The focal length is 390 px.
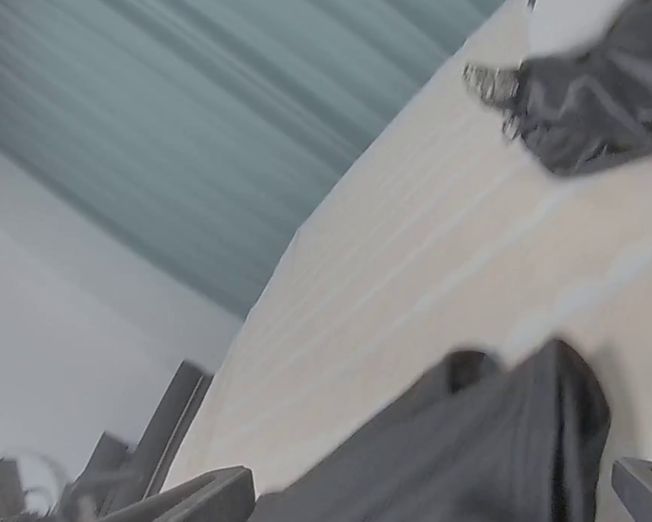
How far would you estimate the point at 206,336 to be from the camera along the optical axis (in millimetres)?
2664

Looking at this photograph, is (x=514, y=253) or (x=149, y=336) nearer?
(x=514, y=253)

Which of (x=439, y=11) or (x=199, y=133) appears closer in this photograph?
(x=439, y=11)

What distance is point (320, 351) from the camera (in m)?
0.43

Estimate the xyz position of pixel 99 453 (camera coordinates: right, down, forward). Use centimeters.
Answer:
(-133.7, 105.6, 202.7)

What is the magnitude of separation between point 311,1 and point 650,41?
4.981 ft

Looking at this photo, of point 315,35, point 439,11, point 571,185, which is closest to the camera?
point 571,185

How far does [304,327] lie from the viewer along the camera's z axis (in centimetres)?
56.3

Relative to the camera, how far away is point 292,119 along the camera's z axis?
1.71 metres

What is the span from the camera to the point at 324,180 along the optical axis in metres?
1.87

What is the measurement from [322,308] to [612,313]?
0.43m

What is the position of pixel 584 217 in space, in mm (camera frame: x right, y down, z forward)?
(128, -23, 169)

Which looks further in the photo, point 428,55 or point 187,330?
point 187,330

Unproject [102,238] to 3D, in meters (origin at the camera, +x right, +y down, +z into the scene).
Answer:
(-1.546, -0.160, 2.620)

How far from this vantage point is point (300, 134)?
175.3cm

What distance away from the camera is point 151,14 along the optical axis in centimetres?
155.9

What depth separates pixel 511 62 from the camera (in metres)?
0.45

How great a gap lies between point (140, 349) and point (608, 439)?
111.63 inches

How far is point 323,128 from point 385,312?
1.50 metres

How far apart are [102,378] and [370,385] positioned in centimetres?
261.6

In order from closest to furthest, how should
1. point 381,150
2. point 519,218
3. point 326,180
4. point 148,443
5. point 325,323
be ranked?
point 519,218 < point 325,323 < point 381,150 < point 326,180 < point 148,443

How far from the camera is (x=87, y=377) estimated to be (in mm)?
2318

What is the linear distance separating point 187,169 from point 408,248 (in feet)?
6.40
